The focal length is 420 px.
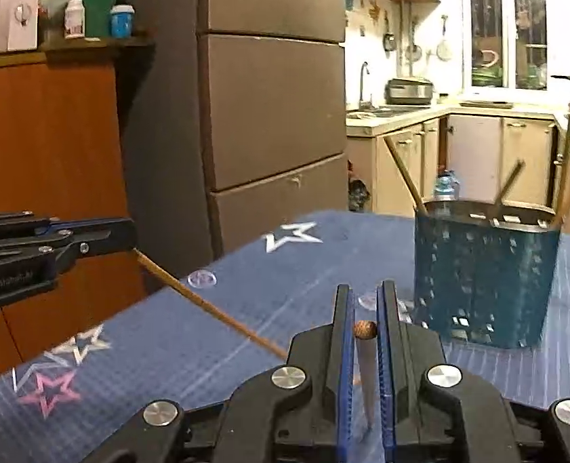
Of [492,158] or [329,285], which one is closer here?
[329,285]

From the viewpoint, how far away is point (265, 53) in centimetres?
94.8

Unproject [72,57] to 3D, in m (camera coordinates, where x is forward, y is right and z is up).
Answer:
(0.808, -0.506, 0.371)

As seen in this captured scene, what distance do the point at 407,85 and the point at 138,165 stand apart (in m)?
2.438

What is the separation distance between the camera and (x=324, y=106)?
46.61 inches

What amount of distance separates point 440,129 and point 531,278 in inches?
104.43

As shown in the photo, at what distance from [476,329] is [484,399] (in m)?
0.361

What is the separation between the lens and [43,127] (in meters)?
0.795

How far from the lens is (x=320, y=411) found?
0.079 m

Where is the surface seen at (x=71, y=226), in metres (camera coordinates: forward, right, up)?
(0.211, -0.120, 0.000)

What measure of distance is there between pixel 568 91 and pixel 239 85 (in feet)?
9.815

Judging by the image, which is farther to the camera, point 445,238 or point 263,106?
point 263,106

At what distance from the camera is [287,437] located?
2.94 inches

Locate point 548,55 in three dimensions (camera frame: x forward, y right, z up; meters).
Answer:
(2.673, 2.107, 1.415)

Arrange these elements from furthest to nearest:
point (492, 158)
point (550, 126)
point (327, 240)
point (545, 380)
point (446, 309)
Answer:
1. point (492, 158)
2. point (550, 126)
3. point (327, 240)
4. point (446, 309)
5. point (545, 380)

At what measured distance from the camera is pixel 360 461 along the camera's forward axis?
0.283 meters

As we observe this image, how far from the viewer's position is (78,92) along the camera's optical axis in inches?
33.26

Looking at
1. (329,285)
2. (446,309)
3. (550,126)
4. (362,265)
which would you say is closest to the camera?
(446,309)

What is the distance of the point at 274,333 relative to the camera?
1.536 feet

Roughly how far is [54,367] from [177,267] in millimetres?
712

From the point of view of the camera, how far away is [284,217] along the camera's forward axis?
1112 mm

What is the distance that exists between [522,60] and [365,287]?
3.284 m
